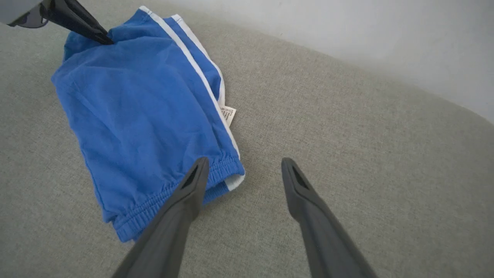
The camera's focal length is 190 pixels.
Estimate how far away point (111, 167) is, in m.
0.17
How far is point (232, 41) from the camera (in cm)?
30.4
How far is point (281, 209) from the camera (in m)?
0.19
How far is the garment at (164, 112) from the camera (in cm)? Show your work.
Actual size ≈ 16.4 cm
Edges: (79, 144), (224, 91)
Apparent size = √((224 - 79)² + (144 - 91)²) = 154 px
Distance from the camera = focal length · actual size / apparent size = 190 · 16.4 / 154 = 20.2 cm
